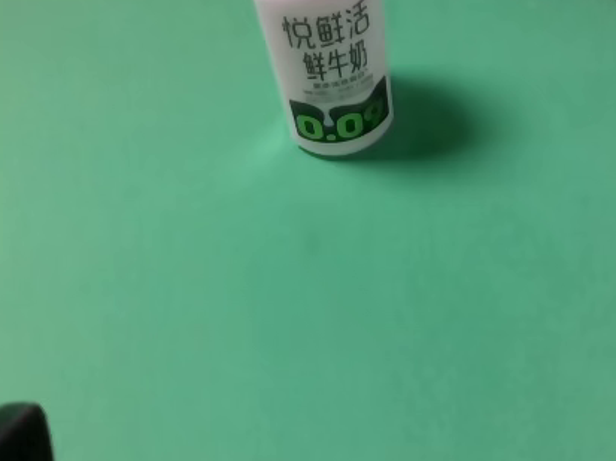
Give a pixel on the bottle, and its distance along the optical axis in millimeters.

<313, 15>, 332 mm

